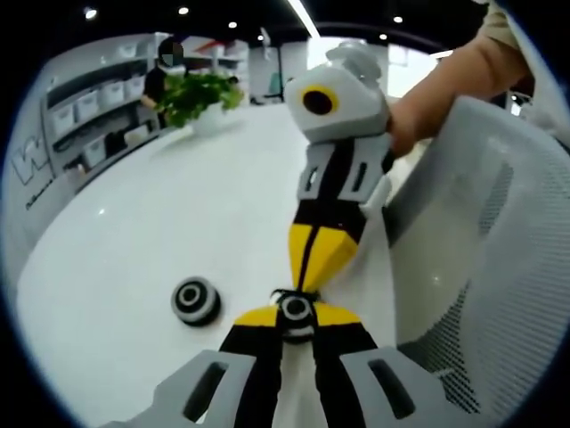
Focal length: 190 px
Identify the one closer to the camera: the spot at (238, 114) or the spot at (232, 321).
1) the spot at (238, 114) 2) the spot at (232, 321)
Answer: 2
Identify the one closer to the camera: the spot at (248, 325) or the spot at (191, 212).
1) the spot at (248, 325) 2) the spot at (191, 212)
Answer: 1
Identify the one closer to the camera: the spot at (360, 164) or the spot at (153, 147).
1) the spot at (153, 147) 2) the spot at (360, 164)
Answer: 2
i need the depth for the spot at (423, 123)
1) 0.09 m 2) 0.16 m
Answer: 2
